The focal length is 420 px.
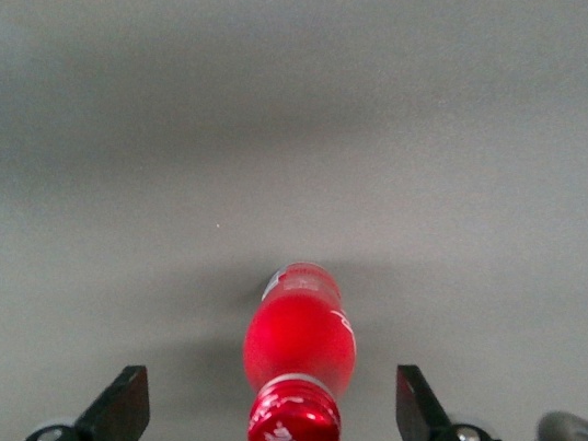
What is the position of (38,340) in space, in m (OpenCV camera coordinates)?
(-0.180, 0.085, 0.294)

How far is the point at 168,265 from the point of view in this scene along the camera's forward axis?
290 millimetres

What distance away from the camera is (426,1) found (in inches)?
10.92

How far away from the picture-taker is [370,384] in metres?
0.293

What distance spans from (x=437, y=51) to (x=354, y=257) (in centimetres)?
14.7

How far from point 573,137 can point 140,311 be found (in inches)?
12.51

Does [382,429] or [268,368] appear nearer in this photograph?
[268,368]

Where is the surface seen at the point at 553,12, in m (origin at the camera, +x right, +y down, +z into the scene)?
(0.170, -0.137, 0.277)

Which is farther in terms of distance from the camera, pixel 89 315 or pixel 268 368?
pixel 89 315

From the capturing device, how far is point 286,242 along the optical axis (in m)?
0.288

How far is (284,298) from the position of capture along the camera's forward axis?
0.180m

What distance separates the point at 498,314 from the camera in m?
0.290

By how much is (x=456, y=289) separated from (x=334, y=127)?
139 millimetres

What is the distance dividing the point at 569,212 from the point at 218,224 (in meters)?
0.240

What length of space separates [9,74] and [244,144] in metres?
0.165

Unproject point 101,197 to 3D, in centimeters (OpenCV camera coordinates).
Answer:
(-13.1, -1.6, 28.7)

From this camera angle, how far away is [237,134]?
28.4 cm

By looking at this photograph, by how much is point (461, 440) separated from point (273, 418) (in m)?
0.047

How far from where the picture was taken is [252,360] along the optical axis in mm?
162

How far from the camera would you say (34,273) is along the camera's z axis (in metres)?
0.291

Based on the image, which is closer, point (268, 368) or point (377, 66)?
point (268, 368)
